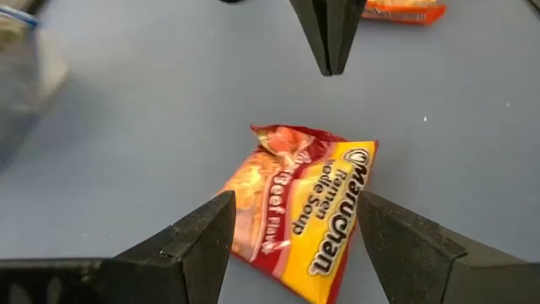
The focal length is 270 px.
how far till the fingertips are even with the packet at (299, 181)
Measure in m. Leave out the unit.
0.068
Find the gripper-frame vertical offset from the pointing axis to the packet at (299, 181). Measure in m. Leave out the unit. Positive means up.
-0.023
